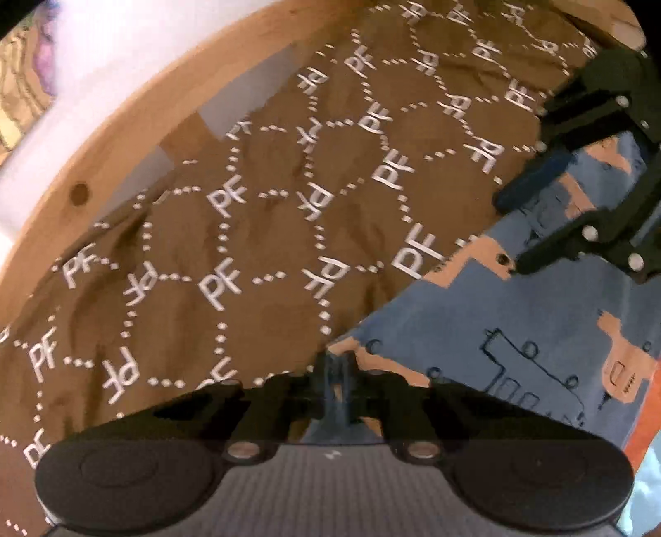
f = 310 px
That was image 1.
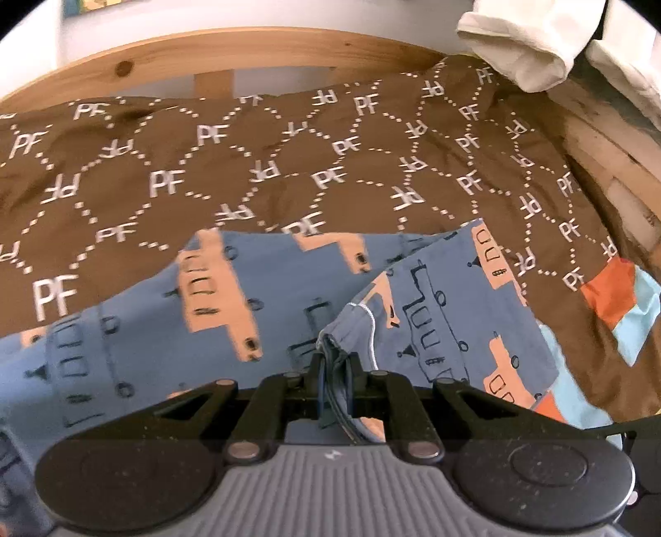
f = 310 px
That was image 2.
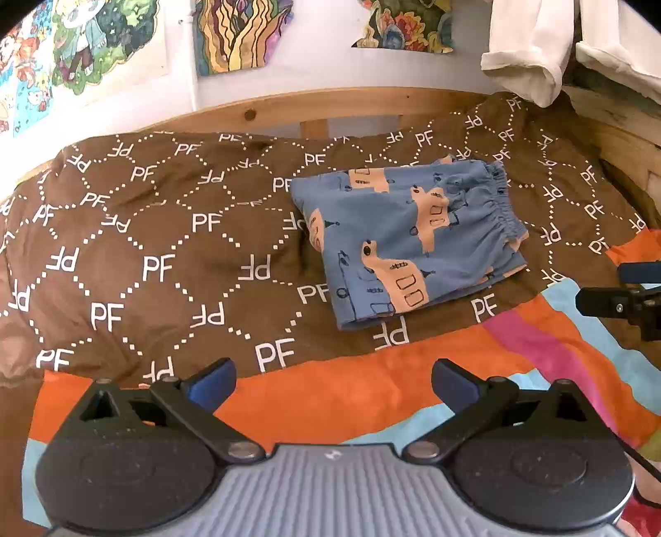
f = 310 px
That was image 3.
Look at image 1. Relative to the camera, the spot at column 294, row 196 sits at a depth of 238 millimeters.
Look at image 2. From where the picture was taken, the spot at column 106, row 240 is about 172 millimeters away.
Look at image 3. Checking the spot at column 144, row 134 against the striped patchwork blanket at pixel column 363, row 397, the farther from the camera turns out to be the spot at column 144, row 134.
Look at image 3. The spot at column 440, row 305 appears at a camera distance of 265 millimeters.
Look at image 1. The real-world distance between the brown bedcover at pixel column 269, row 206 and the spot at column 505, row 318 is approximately 186 millimeters.
